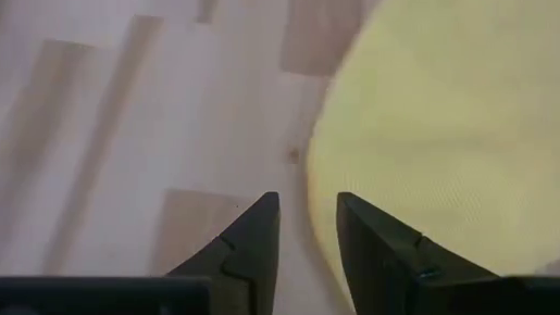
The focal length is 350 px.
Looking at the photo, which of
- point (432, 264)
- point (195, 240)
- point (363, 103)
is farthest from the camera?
point (363, 103)

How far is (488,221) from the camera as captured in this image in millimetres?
164

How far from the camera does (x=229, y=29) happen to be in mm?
199

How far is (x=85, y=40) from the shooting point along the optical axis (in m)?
0.19

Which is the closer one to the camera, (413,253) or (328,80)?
(413,253)

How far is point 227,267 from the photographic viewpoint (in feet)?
0.20

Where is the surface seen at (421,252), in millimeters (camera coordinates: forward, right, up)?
(69, 27, -18)

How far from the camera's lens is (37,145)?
165mm

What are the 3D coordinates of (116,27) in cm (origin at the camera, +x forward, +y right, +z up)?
(19.4, -9.2, 7.3)

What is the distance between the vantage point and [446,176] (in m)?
0.17

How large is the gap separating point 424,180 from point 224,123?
0.10 metres

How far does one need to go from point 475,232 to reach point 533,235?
1.07 inches

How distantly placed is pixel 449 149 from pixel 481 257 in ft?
0.17

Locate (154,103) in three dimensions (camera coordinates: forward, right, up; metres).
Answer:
(0.178, -0.064, 0.028)

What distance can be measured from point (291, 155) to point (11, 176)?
0.425ft

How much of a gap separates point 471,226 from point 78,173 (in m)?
0.18

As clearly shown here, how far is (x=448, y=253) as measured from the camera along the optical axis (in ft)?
0.23

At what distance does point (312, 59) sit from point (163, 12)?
0.09m

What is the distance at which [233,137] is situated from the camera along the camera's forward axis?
0.17m

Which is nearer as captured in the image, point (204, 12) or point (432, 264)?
point (432, 264)

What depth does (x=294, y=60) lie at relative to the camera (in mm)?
195

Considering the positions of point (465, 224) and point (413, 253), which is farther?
point (465, 224)

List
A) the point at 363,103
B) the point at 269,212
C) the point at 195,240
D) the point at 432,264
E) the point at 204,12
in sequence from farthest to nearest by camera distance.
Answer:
the point at 204,12
the point at 363,103
the point at 195,240
the point at 269,212
the point at 432,264
